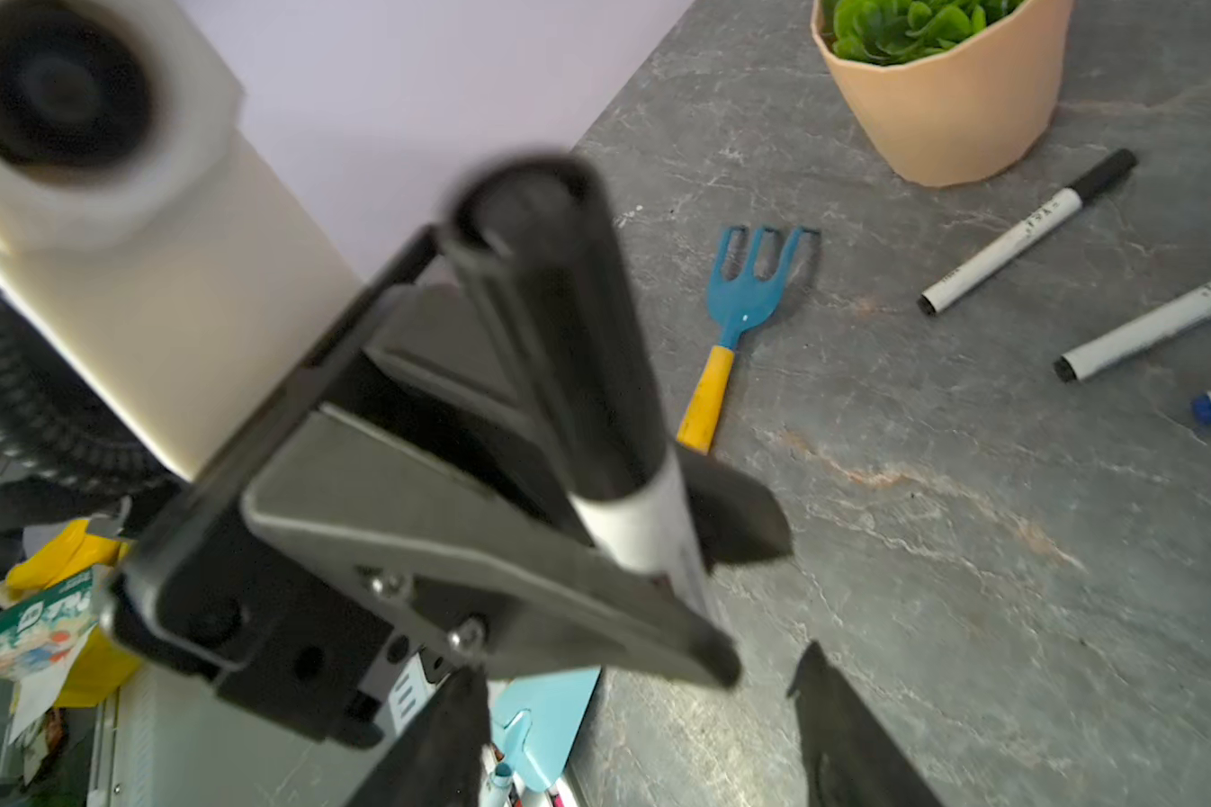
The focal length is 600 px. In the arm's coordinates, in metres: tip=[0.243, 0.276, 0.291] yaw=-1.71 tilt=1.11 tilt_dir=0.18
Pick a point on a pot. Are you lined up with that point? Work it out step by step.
Pot: pixel (974, 98)
Spot straight below the gripper: (939, 729)
Gap right in the image ≈ 0.101 m
Gap up in the image ≈ 0.279 m
Image right, in the arm's axes = (cos(yaw), sin(yaw)) = (cos(-1.71), sin(-1.71)) = (-0.139, -0.990)
Image up, in the arm's axes = (-sin(yaw), cos(yaw)) = (0.990, -0.139)
Move = gap right × image right + gap up × image up = 0.101 × (-0.139, -0.990) + 0.279 × (0.990, -0.139) = (0.262, -0.139) m
New position = tip + move = (0.243, 0.276) + (0.262, -0.139) = (0.505, 0.137) m
Length of the move = √(0.262² + (-0.139)²) = 0.297 m
Lined up (within 0.02 m)? 0.297 ≥ 0.02, so no
